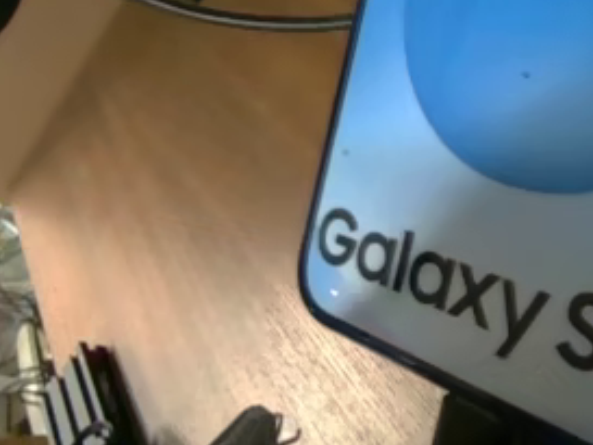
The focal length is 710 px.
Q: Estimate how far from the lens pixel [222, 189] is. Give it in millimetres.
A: 515mm
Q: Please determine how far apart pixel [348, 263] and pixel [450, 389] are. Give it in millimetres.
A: 25mm
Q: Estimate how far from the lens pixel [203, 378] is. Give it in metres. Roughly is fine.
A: 0.46m
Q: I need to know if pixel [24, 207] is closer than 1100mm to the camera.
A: Yes
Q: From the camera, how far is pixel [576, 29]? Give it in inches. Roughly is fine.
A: 3in
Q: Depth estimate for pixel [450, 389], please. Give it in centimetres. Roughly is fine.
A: 9cm
